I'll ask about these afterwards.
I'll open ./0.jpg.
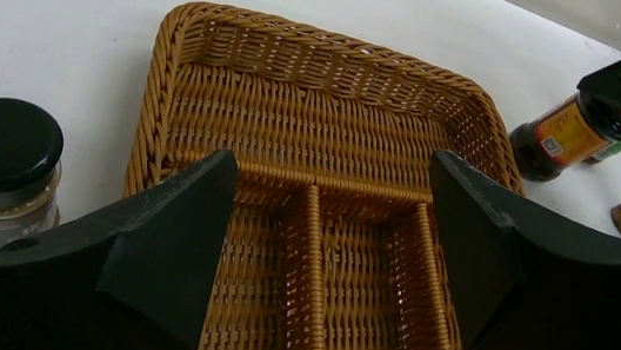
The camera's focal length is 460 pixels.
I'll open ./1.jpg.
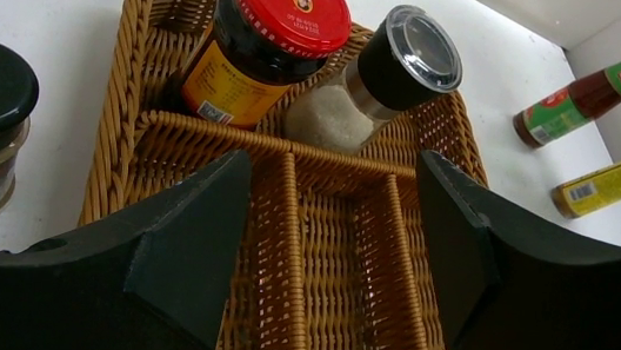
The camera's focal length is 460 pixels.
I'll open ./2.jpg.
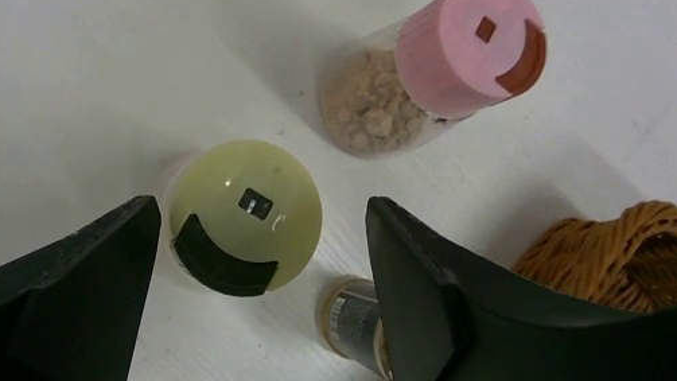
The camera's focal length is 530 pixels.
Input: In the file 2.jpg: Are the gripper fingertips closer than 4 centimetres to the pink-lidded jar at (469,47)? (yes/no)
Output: no
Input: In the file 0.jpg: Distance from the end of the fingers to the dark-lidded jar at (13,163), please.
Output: 12.6 centimetres
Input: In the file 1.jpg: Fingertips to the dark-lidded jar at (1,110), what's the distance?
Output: 11.9 centimetres
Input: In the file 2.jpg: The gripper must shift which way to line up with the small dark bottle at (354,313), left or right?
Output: right
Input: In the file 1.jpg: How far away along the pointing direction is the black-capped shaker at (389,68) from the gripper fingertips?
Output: 11.0 centimetres
